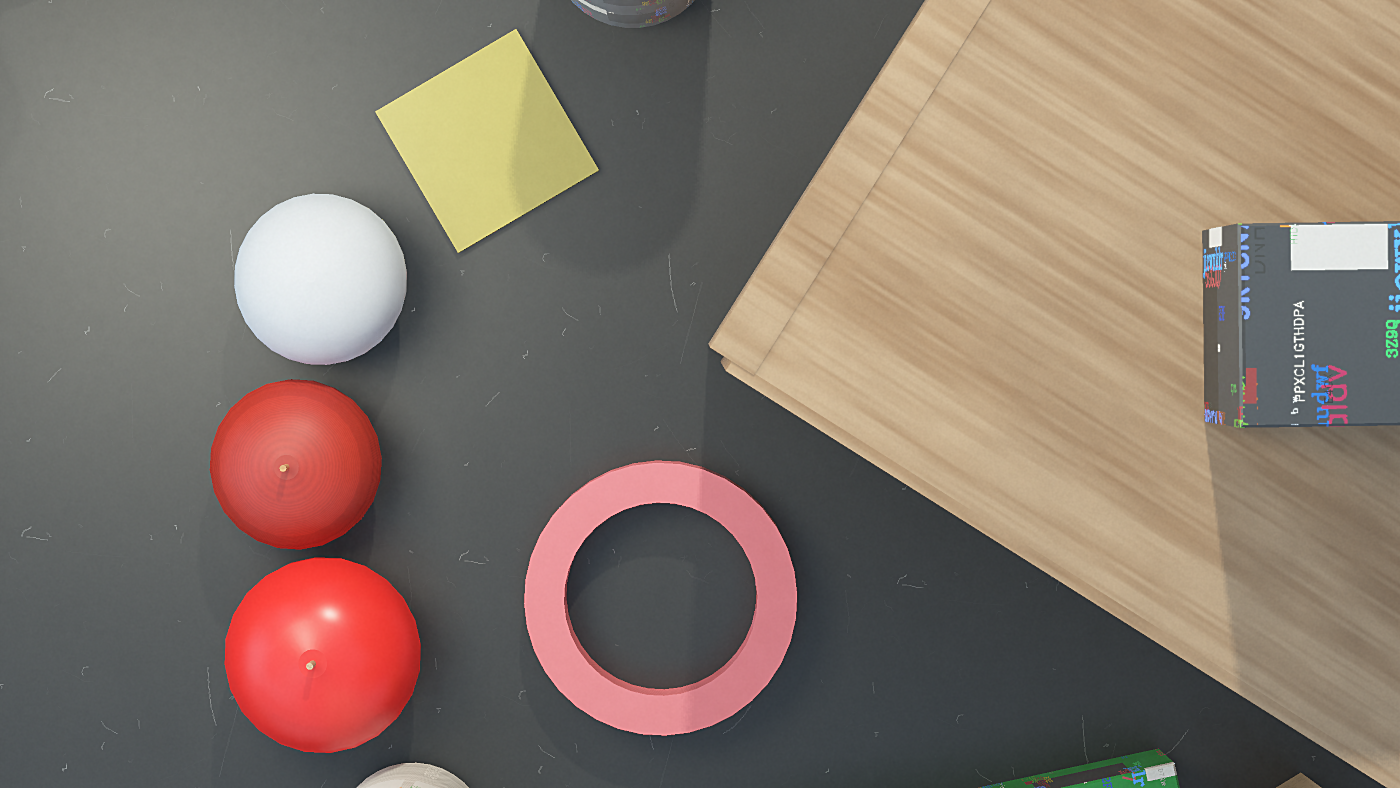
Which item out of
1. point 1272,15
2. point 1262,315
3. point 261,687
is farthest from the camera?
point 261,687

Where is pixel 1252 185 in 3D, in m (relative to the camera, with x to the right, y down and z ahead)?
(0.169, -0.064, 1.031)

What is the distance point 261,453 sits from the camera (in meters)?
1.28

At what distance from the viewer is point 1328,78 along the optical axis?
3.379ft

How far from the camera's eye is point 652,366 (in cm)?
134.1

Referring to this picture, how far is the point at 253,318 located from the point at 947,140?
36.2cm

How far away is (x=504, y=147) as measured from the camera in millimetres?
1336

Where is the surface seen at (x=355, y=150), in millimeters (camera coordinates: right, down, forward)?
(-137, -97, 1340)

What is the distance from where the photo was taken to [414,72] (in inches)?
52.72

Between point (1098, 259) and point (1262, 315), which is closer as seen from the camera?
point (1262, 315)

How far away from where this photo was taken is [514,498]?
4.404 ft

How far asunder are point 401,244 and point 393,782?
21.6 centimetres

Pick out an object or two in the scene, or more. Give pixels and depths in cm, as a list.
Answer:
- tile (487, 141): 133.6 cm
- ball (320, 279): 127.4 cm

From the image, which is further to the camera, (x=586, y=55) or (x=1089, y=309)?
(x=586, y=55)

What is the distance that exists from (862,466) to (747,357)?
1.042 feet

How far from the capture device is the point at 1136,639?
1.34 meters

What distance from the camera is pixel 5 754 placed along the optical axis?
134.4 cm

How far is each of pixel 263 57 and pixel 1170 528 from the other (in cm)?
47.6
